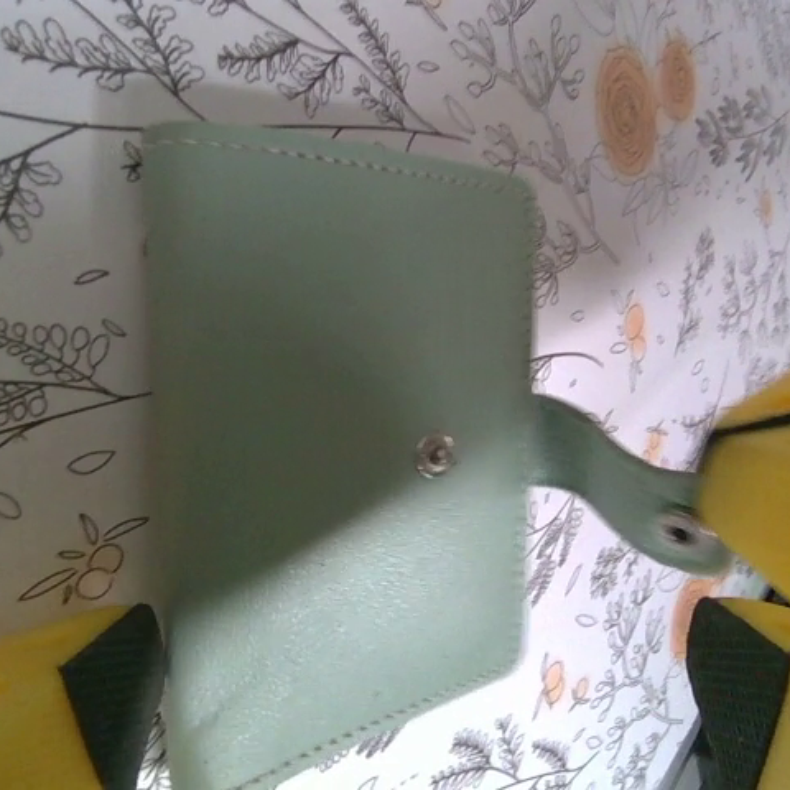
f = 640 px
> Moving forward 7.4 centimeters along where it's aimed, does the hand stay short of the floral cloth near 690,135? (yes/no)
Yes
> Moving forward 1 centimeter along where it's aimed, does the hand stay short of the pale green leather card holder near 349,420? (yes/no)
Yes
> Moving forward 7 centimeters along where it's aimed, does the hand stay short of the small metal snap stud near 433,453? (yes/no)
No
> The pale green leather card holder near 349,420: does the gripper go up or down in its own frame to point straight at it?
Move the gripper up.
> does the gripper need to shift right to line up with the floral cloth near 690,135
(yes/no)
Yes
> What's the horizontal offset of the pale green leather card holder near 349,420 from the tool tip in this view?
Close to 1.2 centimeters to the left.
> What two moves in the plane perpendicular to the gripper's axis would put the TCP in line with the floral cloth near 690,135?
You'd move 10.0 centimeters to the right and 5.6 centimeters up.
